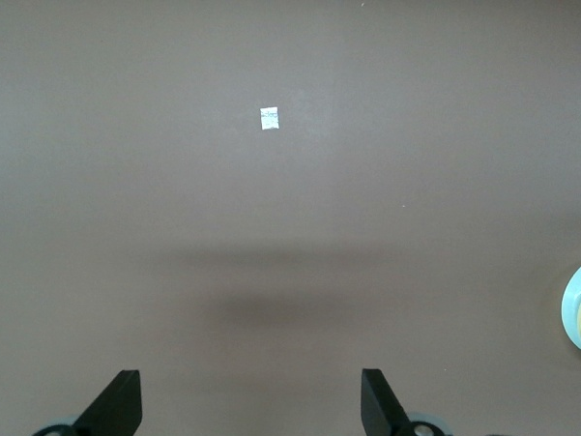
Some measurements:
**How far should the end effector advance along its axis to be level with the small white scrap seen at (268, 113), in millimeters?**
About 381 millimeters, forward only.

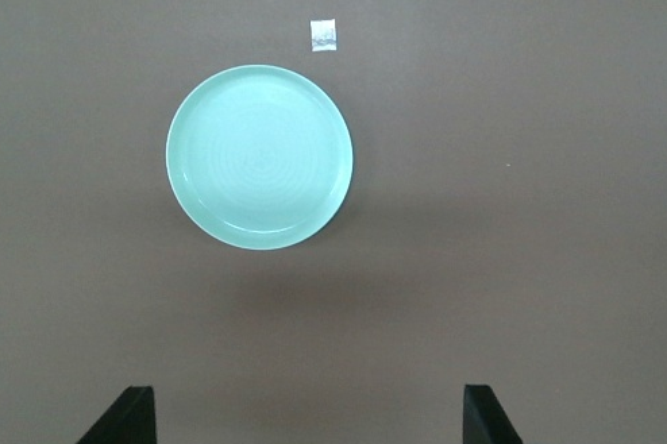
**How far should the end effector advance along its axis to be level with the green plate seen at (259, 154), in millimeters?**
About 374 millimeters, forward only.

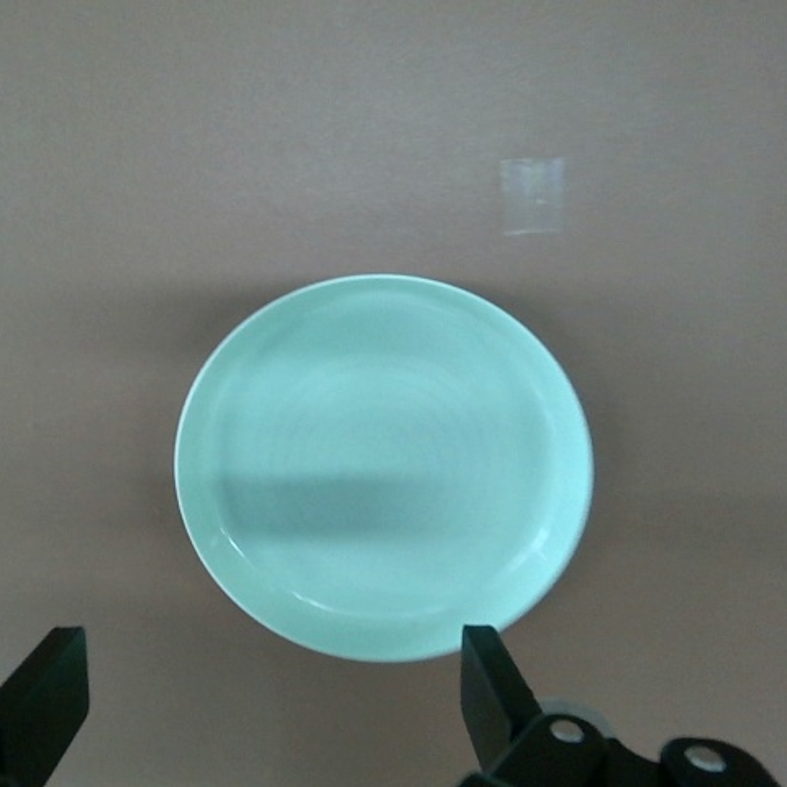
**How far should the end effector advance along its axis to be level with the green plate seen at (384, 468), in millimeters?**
About 136 millimeters, forward only.

